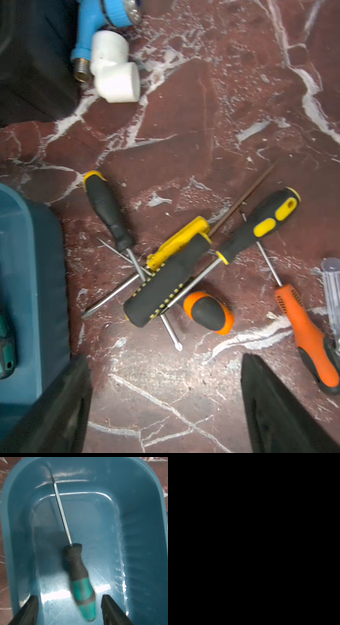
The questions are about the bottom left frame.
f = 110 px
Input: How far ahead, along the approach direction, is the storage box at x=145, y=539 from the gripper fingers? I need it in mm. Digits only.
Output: 68
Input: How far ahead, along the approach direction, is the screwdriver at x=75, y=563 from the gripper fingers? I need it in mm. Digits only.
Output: 49
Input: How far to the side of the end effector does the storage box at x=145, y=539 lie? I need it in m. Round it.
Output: right by 0.10
